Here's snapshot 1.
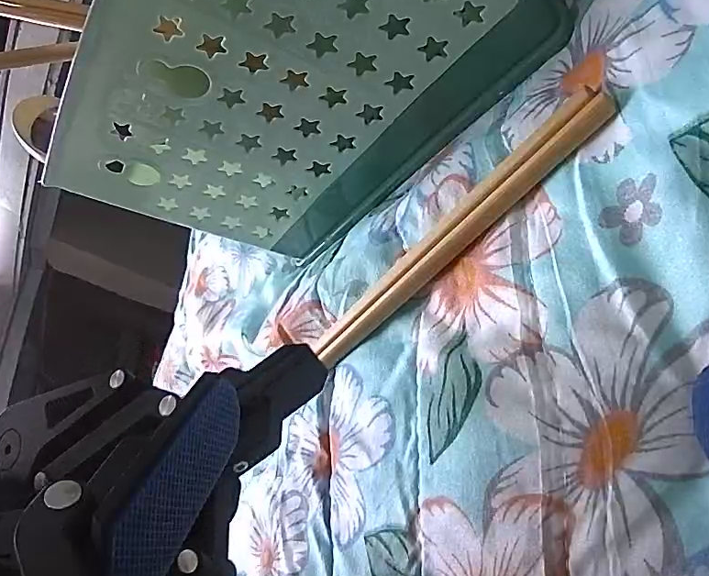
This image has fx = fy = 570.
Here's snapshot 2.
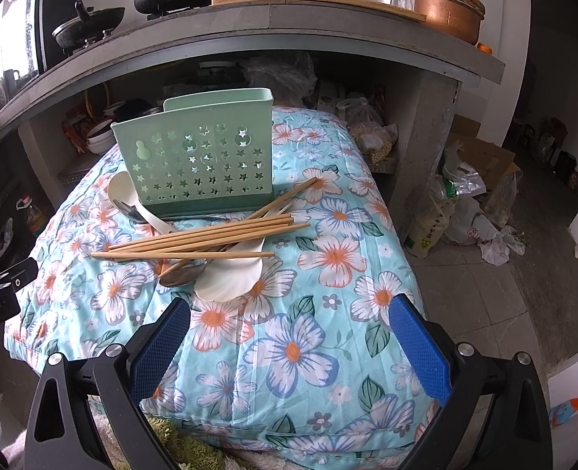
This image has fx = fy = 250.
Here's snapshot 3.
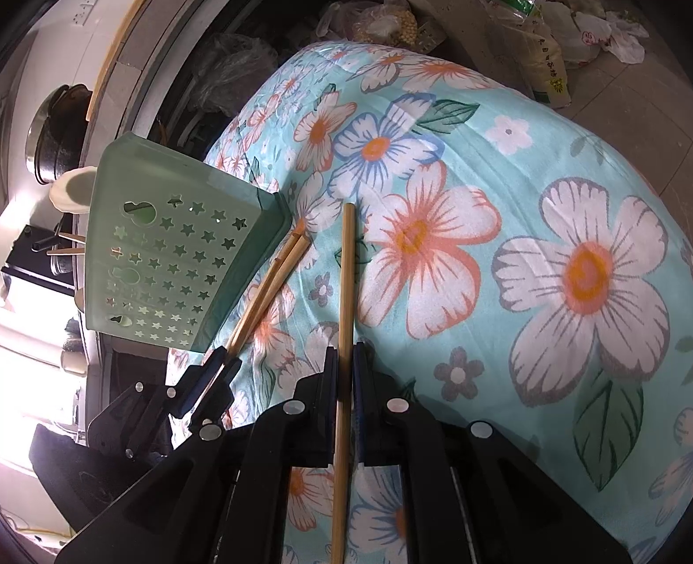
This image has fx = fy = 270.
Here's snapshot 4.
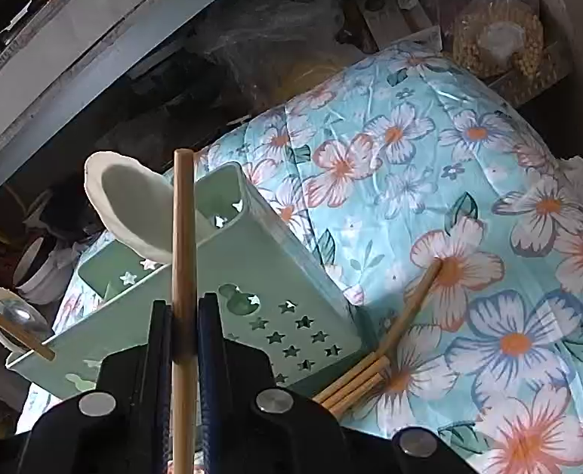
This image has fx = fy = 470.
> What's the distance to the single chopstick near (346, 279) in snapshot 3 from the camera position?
Approx. 12.3 cm
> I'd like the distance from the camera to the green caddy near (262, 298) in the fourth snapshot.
Approx. 22.8 cm
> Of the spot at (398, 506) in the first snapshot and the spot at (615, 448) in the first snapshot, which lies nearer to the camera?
The spot at (615, 448) in the first snapshot
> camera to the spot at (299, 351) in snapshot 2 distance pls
Approx. 19.0 cm
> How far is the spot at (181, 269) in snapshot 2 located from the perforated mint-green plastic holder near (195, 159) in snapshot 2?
Approx. 12.4 cm
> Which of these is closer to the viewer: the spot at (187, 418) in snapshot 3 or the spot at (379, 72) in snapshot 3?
The spot at (379, 72) in snapshot 3
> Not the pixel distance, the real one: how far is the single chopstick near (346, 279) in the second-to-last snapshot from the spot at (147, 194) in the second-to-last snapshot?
Approx. 13.5 cm
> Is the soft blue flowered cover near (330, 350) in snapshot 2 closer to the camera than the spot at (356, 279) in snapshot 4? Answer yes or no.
Yes
